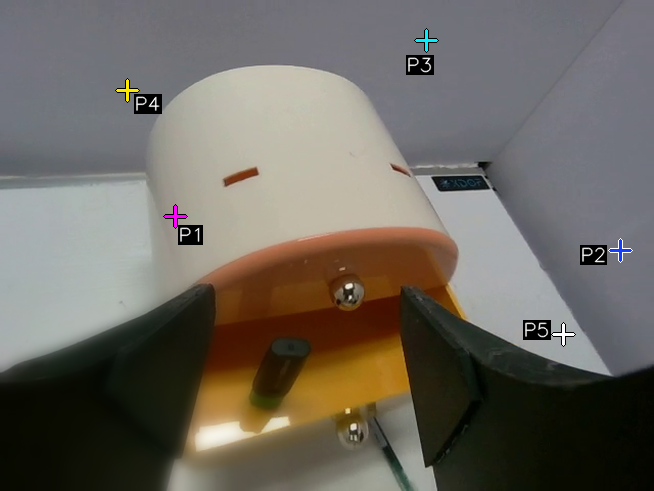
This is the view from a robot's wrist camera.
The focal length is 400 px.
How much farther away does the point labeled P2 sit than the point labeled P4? 10.6 centimetres.
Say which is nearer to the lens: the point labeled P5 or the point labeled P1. The point labeled P1.
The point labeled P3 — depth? 50.2 centimetres.
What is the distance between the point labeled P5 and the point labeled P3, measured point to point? 43.6 centimetres.
